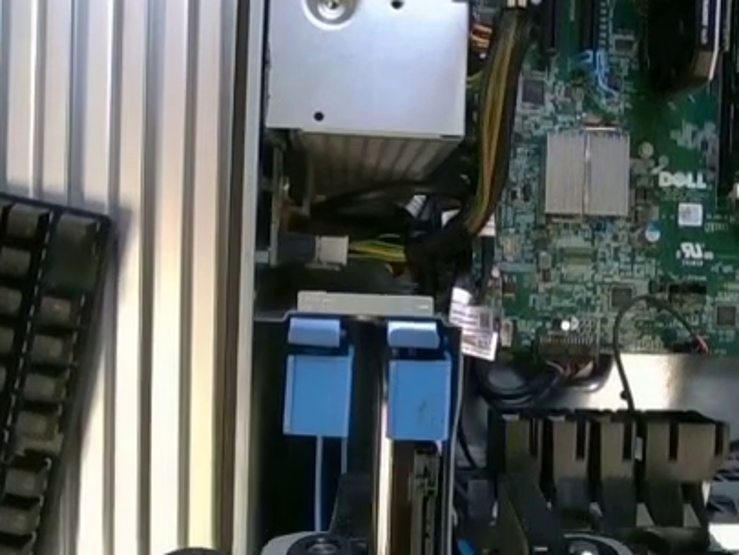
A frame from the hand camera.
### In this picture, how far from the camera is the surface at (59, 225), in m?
Close to 0.357 m.

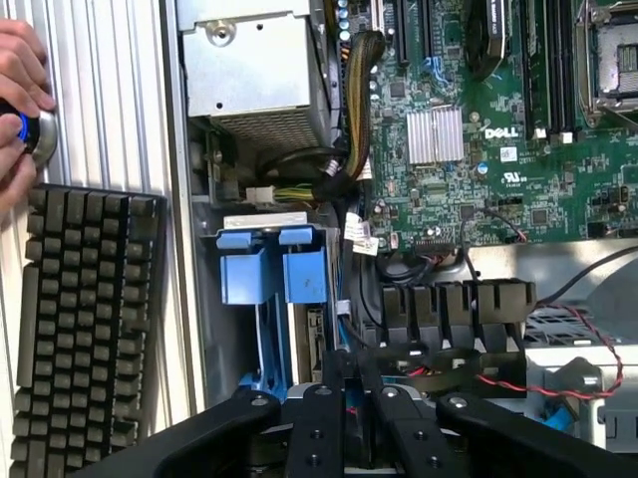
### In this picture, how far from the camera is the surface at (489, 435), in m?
Close to 0.089 m.

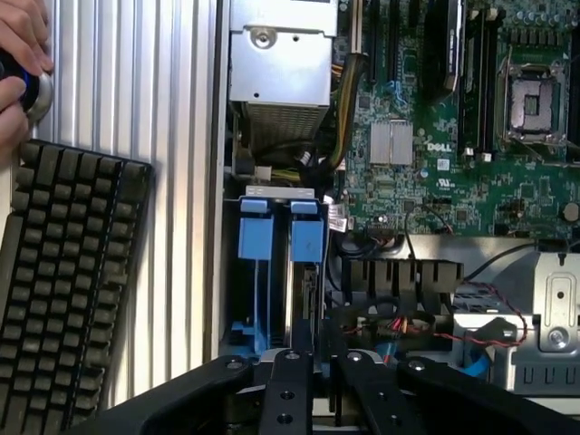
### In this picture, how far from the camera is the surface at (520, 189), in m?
Close to 0.386 m.

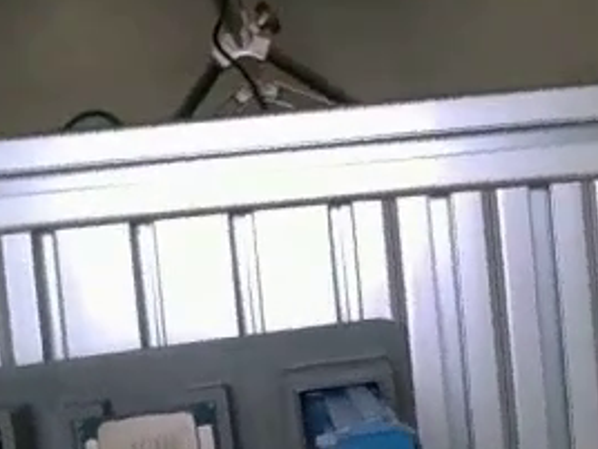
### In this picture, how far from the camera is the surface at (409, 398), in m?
Close to 0.340 m.

